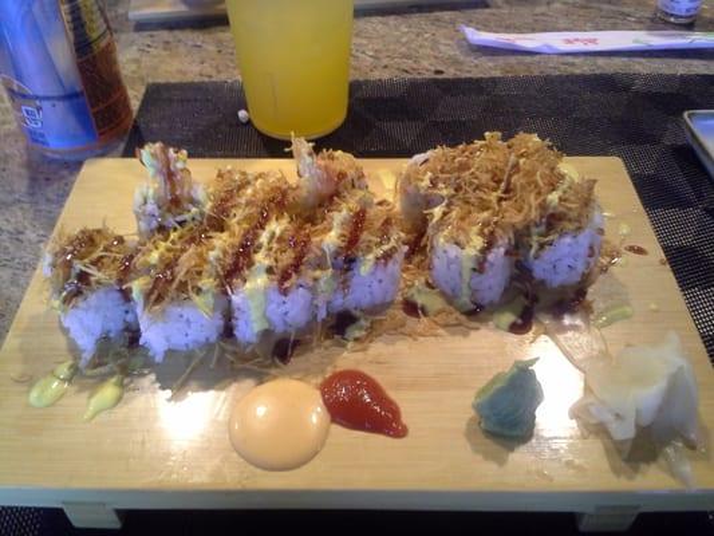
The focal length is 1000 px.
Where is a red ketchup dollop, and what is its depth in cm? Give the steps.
Location: (362, 404)
Edges: (323, 381), (406, 432)
Apparent size = sqrt((406 - 323)^2 + (432 - 381)^2) = 97 px
Actual size ≈ 4.3 cm
Depth = focal length * actual size / apparent size = 1000 * 4.3 / 97 = 44.3 cm
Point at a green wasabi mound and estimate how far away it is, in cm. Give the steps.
Location: (509, 402)
Edges: (494, 434), (531, 359)
Apparent size = sqrt((531 - 494)^2 + (434 - 359)^2) = 84 px
Actual size ≈ 3.5 cm
Depth = focal length * actual size / apparent size = 1000 * 3.5 / 84 = 41.7 cm
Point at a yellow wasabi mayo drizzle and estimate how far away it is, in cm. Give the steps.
Location: (52, 385)
Edges: (31, 405), (75, 363)
Apparent size = sqrt((75 - 31)^2 + (405 - 363)^2) = 61 px
Actual size ≈ 2.7 cm
Depth = focal length * actual size / apparent size = 1000 * 2.7 / 61 = 44.3 cm
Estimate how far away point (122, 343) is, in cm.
46.9
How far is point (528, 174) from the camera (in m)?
0.48
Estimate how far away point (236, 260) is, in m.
0.45
